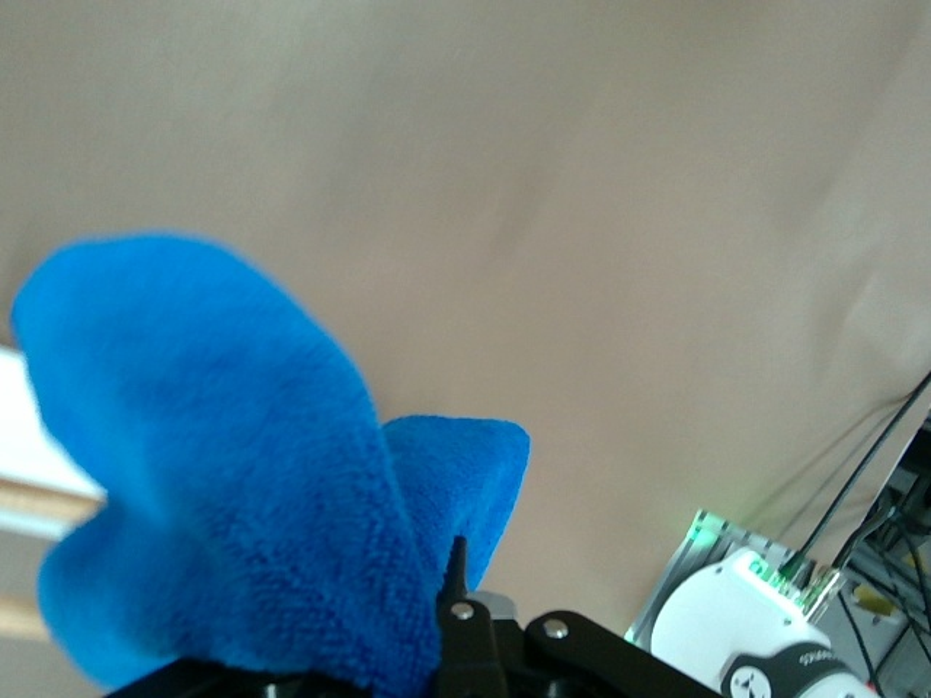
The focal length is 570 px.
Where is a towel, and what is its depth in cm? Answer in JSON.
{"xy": [233, 466], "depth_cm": 11.4}
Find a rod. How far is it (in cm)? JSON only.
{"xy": [37, 511], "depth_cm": 35.5}
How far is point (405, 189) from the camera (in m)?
0.398
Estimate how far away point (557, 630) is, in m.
0.108
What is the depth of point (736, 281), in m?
0.522
